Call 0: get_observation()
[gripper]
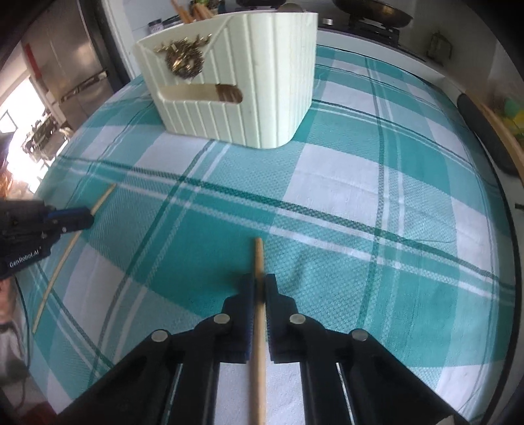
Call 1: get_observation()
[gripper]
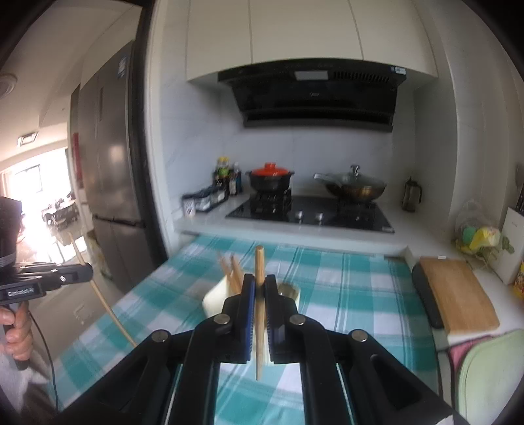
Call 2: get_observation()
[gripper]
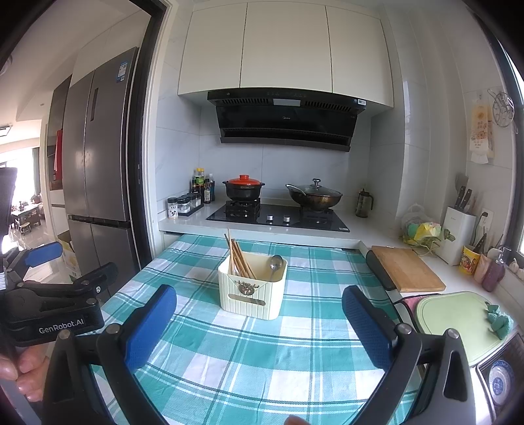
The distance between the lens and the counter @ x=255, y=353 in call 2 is 37.9cm.
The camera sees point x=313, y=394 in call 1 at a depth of 4.1cm.
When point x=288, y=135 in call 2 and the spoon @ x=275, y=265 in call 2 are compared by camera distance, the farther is point x=288, y=135 in call 2.
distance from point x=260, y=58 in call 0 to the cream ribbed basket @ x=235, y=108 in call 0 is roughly 5.2cm
